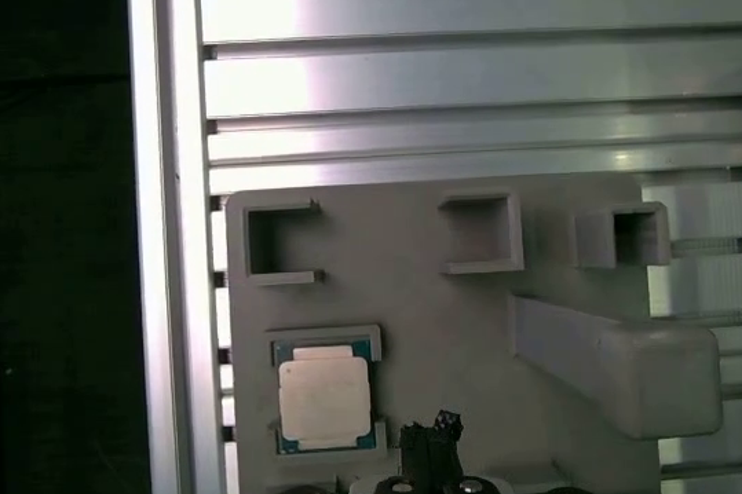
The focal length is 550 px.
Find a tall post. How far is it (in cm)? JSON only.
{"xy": [616, 373], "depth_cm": 14.8}
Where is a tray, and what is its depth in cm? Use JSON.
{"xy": [409, 255], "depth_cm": 28.2}
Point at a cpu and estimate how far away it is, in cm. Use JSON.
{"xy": [321, 396], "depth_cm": 26.2}
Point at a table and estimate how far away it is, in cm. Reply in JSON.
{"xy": [505, 77], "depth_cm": 29.4}
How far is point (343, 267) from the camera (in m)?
0.280
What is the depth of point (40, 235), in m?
1.092
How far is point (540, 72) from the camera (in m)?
0.295
